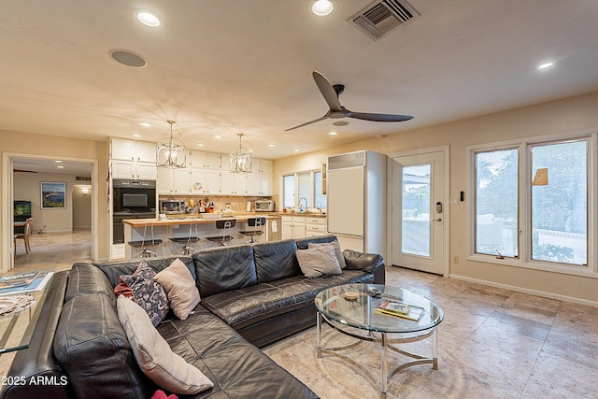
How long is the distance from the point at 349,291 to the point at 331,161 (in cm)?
355

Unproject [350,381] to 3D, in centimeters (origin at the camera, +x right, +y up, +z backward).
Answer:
(37, -129, -190)

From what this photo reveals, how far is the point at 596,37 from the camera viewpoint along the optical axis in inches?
85.2

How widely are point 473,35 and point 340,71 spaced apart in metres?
1.12

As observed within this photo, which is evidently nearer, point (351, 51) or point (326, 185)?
point (351, 51)

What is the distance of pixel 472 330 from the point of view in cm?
266

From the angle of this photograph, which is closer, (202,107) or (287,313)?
(287,313)

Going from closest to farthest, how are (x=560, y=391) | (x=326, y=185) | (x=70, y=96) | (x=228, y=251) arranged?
1. (x=560, y=391)
2. (x=228, y=251)
3. (x=70, y=96)
4. (x=326, y=185)

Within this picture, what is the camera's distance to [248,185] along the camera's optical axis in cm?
756

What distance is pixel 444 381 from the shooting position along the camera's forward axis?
6.26ft

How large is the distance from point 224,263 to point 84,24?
2.21 m

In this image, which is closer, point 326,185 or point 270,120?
point 270,120

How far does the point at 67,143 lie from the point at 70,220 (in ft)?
24.0

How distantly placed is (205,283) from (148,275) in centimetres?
54

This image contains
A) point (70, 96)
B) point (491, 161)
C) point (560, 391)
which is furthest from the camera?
point (491, 161)

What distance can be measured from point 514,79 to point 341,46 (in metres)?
2.08

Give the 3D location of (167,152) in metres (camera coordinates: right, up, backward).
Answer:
(-2.00, 0.71, -4.10)

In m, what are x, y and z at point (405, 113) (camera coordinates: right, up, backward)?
(1.57, 1.28, -3.99)

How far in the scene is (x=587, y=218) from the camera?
3363mm

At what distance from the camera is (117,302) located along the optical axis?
149 cm

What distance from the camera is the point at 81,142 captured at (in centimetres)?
553

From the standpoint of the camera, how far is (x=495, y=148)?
4016 mm

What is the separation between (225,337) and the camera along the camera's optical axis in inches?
67.2
